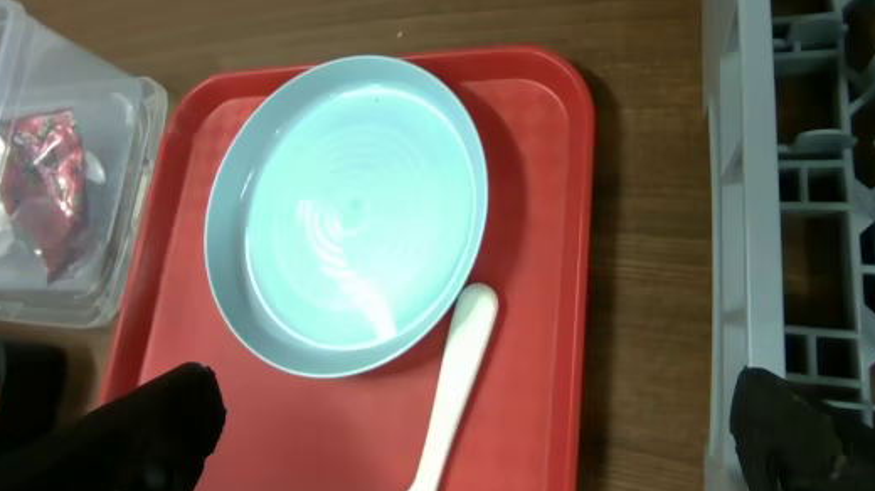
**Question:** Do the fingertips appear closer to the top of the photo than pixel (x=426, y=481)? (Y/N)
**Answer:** Y

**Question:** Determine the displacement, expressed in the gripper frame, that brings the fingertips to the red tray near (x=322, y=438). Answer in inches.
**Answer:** 3 left, 7 down, 6 forward

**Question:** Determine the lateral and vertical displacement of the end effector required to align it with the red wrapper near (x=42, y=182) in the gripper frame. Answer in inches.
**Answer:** 12 left, 3 down

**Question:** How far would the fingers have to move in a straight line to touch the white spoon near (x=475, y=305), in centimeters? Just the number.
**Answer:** 18

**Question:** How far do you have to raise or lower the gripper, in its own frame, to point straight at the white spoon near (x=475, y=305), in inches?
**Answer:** 4 down

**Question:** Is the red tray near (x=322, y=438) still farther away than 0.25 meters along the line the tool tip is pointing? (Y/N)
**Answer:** N

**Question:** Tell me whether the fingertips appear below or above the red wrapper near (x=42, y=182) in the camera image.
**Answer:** below

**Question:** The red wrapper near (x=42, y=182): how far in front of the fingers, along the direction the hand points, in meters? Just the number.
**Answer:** 0.29

